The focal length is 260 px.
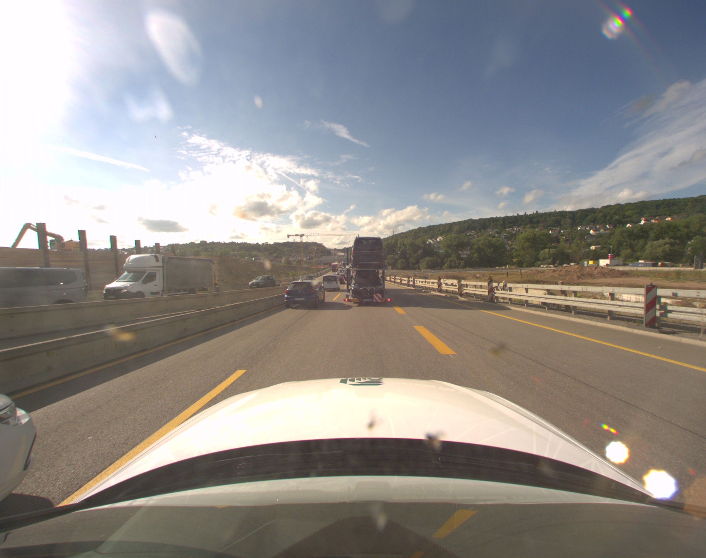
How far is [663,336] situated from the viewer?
6349mm

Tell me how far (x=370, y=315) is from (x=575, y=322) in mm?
6929

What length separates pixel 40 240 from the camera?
69.1 ft

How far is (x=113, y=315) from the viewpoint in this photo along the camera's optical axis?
9411 millimetres

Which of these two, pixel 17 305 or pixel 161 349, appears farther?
pixel 17 305

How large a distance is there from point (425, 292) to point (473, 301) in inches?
338

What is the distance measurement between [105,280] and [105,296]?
70 centimetres

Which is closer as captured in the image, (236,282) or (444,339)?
(444,339)

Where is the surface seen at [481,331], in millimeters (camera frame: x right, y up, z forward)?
(3438, -1474, 7322)

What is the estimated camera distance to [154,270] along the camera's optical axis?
59.7 ft

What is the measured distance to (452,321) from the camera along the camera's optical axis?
29.3 feet

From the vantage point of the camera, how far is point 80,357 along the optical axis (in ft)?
14.8

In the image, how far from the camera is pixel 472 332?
23.5 ft

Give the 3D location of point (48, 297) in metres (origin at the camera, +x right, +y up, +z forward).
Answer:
(-10.96, -0.72, 9.36)

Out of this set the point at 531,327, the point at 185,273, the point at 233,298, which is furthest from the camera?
the point at 185,273

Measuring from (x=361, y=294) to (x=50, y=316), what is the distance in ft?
36.9

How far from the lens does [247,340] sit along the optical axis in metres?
6.61

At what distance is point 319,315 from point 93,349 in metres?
6.92

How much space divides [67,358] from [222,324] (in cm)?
456

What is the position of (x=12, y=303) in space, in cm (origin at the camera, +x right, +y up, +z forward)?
(-1111, -82, 850)

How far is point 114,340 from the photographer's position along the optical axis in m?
5.14

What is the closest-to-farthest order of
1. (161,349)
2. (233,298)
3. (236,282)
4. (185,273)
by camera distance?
1. (161,349)
2. (233,298)
3. (185,273)
4. (236,282)

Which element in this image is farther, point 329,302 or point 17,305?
point 329,302
